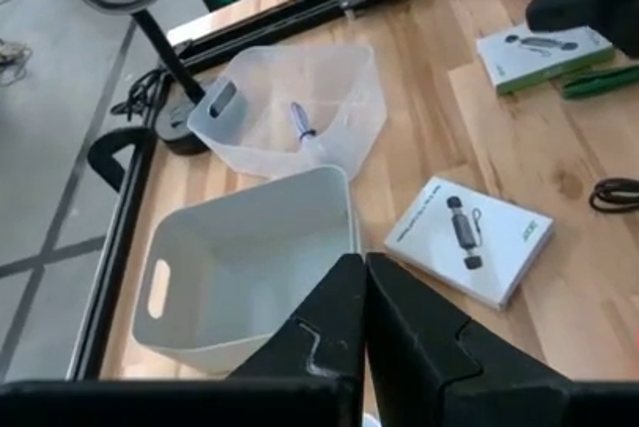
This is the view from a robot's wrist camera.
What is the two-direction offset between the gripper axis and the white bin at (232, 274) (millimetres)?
left by 106 mm, down by 199 mm
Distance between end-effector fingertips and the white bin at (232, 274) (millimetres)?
424 mm
